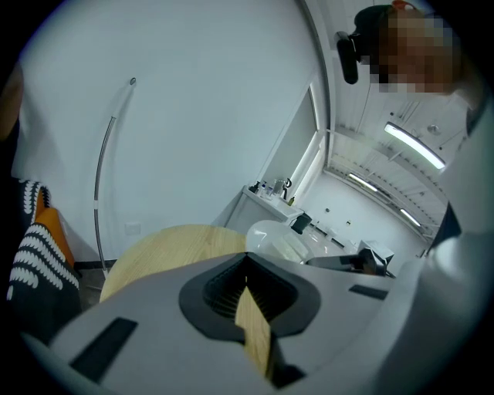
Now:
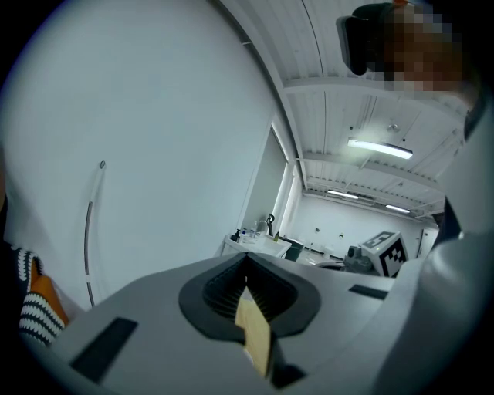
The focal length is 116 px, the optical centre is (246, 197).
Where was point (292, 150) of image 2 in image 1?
[325, 119]
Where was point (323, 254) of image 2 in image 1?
[325, 235]
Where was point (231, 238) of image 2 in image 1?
[250, 188]
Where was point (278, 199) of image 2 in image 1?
[299, 166]
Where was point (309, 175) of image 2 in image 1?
[335, 152]
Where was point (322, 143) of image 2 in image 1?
[357, 121]
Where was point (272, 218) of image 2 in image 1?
[289, 183]
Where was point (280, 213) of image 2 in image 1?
[298, 181]
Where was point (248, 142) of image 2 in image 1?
[285, 93]
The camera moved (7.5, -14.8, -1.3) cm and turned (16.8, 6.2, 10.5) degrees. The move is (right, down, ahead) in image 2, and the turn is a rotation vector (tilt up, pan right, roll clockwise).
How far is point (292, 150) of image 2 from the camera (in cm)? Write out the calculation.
Match in image 1: (325, 119)
Lens distortion: too large to triangulate
Depth by eye ≈ 243.7 cm
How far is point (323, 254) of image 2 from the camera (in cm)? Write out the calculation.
Match in image 1: (325, 235)
Lens distortion: too large to triangulate
Depth by eye ≈ 398.9 cm
